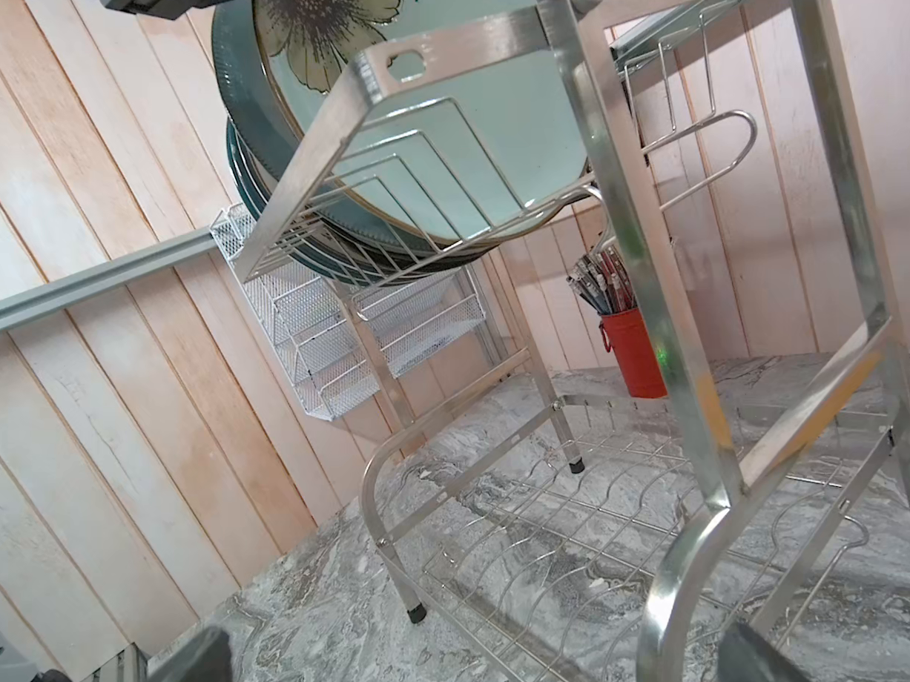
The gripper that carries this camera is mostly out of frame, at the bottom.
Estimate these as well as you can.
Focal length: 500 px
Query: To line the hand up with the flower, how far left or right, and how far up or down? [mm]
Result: Left by 76 millimetres, up by 128 millimetres
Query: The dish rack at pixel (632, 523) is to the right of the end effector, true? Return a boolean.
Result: True
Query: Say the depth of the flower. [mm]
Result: 267 millimetres
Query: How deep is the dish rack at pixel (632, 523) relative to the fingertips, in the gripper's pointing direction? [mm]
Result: 277 millimetres
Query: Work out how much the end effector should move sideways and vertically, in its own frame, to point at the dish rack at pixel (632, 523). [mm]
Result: Right by 148 millimetres, down by 230 millimetres
